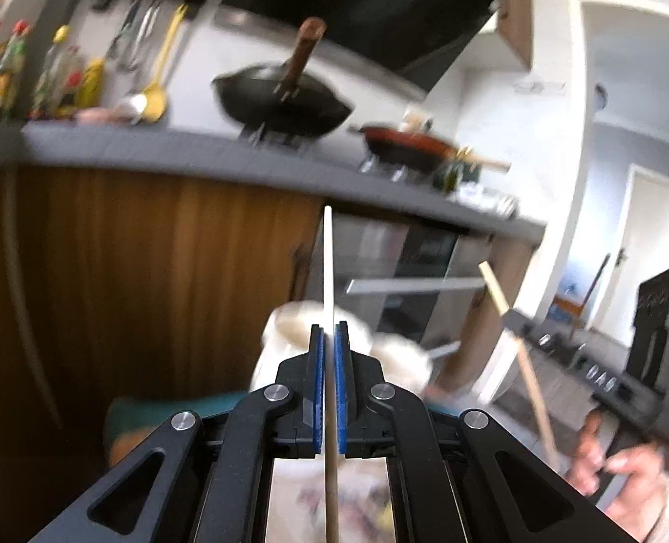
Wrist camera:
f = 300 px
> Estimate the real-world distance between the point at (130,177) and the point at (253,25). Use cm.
73.4 centimeters
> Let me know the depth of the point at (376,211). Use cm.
56.8 centimeters
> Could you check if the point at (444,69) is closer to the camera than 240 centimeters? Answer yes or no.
yes
